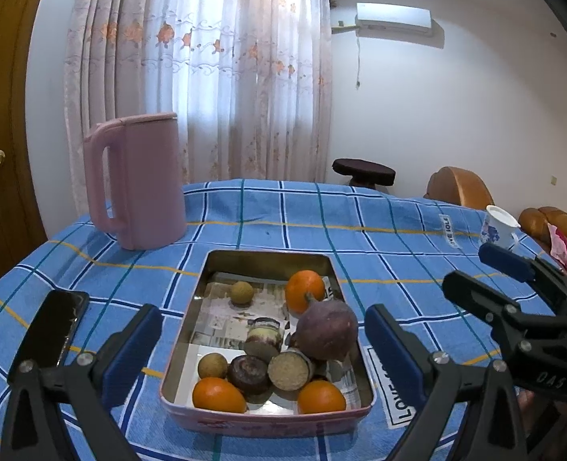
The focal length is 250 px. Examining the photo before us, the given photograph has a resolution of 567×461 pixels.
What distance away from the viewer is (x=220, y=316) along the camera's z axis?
249 mm

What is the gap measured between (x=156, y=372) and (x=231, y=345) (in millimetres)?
79

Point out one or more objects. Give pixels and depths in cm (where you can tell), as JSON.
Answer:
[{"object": "tall pink jug", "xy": [137, 179], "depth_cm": 30.9}, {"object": "black phone", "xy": [53, 331]}, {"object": "pink metal tin", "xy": [360, 364], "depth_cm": 16.6}, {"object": "big purple round fruit", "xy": [327, 335], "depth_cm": 16.2}]

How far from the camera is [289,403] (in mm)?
165

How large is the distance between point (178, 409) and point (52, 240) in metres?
0.376

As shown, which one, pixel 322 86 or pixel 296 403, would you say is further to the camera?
pixel 322 86

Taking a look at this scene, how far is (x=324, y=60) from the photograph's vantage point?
2.024 metres

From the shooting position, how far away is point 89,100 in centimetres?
56.1

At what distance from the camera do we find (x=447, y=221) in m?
0.485

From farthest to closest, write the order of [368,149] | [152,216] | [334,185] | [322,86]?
1. [368,149]
2. [322,86]
3. [334,185]
4. [152,216]

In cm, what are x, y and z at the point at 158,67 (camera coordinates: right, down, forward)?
(-51.7, -71.0, 77.5)

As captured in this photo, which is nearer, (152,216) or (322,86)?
(152,216)

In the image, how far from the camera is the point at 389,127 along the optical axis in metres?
2.260

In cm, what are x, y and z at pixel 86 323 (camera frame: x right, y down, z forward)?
(-22.3, 10.6, 19.7)

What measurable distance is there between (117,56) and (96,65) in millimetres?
118

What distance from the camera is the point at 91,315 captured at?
20.8 centimetres

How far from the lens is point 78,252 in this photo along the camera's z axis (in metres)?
0.286

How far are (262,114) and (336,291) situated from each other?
1.481m
